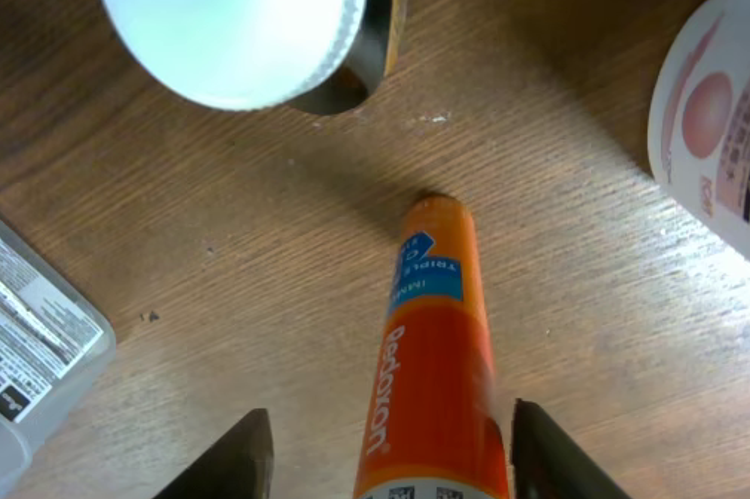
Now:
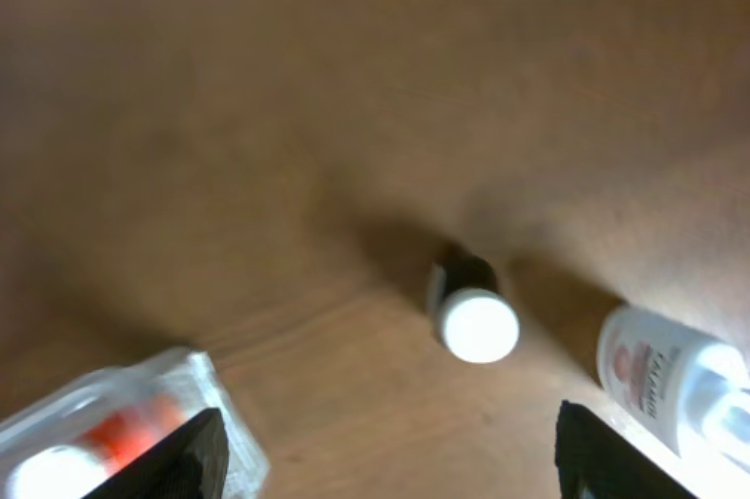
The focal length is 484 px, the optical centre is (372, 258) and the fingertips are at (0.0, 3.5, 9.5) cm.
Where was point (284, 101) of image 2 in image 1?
out of view
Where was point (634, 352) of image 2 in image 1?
out of view
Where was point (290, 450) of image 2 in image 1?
[144, 304]
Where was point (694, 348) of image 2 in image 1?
out of view
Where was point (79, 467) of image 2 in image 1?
out of view
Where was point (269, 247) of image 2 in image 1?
out of view
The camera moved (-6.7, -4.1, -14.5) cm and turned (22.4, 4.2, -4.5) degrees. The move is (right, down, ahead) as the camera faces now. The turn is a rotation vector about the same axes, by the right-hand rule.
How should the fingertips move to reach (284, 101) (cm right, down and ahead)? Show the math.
In image 1: out of view, so can't triangulate
Estimated depth ≈ 31.4 cm
Right of the camera = (x - centre x) · depth / focal length = (284 - 372) · 31.4 / 484 = -5.7 cm
Down from the camera = (y - centre y) · depth / focal length = (101 - 258) · 31.4 / 484 = -10.2 cm
Offset = (right, down, depth) - fingertips = (-5.7, -10.2, 31.4) - (0.0, 3.5, 9.5) = (-5.7, -13.7, 21.9) cm
Would closing now pinch that exact spot? no
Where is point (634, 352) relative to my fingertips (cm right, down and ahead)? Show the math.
In image 1: out of view, so can't triangulate
Estimated depth ≈ 26.3 cm
Right of the camera ≈ 14.4 cm
Down from the camera ≈ 5.2 cm
Offset = (right, down, depth) - fingertips = (14.4, 5.2, 26.3) - (0.0, 3.5, 9.5) = (14.4, 1.7, 16.8) cm
Would closing now pinch that exact spot? no
